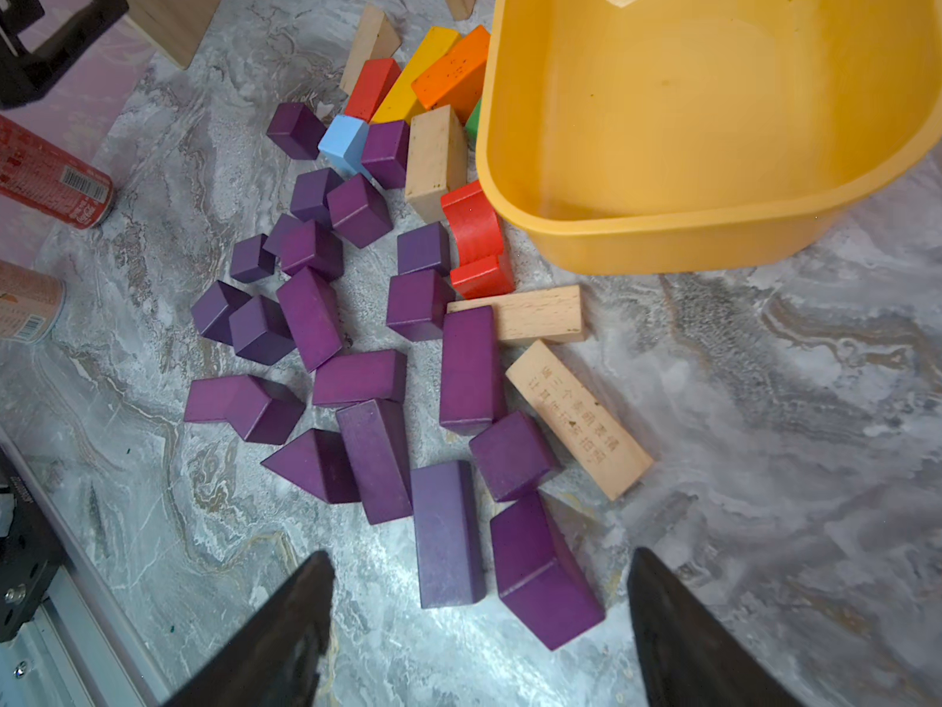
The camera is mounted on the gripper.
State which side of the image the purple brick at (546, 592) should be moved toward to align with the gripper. left
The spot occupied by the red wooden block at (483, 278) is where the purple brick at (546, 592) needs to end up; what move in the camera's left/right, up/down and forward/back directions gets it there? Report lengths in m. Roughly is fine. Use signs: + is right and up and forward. [-0.02, 0.13, 0.05]
